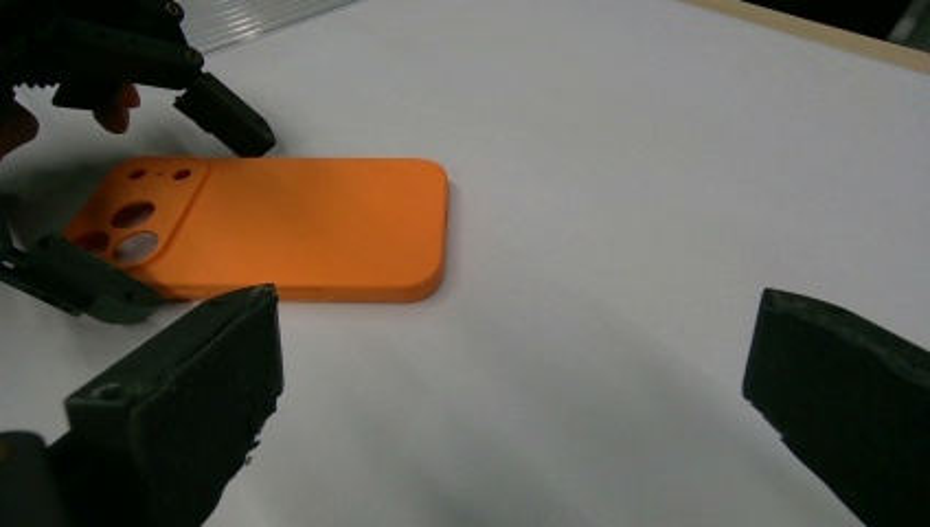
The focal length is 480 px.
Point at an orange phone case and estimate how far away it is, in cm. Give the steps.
Position in the image: (211, 225)
Edges: (66, 229), (444, 229)
Apparent span = 444 - 66 = 378 px
True span ≈ 15.2 cm
Depth = focal length * true span / apparent span = 480 * 15.2 / 378 = 19.3 cm
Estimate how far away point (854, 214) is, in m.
0.21
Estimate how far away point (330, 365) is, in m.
0.17
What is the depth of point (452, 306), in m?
0.18
